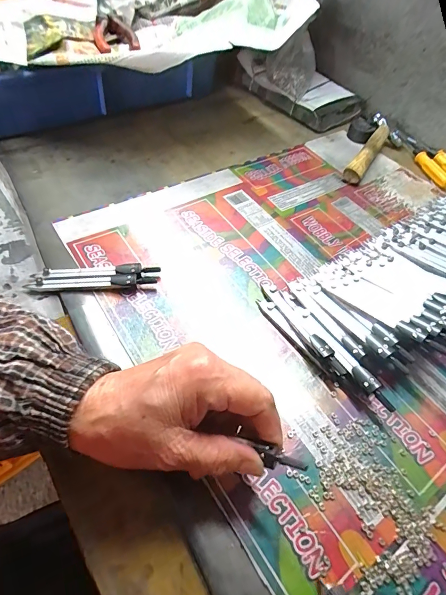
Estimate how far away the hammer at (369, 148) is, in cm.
49.5
